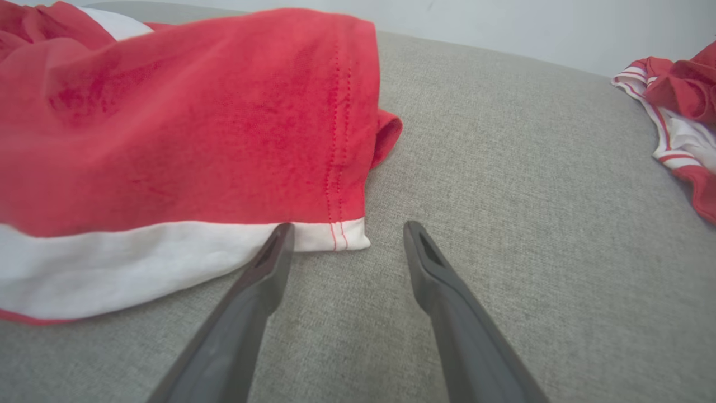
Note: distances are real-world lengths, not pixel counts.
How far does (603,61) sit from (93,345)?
0.643m

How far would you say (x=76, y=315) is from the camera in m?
0.105

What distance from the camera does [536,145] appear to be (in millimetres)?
177

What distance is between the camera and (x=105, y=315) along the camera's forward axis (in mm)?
109

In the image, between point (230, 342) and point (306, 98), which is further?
point (306, 98)

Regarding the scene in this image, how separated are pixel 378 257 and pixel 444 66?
215 millimetres

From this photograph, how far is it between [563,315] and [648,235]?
7.7cm

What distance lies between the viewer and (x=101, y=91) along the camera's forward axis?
0.118m

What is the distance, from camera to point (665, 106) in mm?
210

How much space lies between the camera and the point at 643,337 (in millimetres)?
108

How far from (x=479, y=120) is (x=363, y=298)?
15.2cm

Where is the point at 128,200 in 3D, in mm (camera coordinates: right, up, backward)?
(-85, 8, -100)

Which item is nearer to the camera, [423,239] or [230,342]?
[230,342]

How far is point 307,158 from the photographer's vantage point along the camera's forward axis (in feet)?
0.374

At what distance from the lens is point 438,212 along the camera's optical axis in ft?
0.464

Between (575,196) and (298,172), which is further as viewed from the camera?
(575,196)

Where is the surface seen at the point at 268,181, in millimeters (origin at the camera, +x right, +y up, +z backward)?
(-37, 17, -115)

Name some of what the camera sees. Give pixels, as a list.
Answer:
- garment (184, 139)
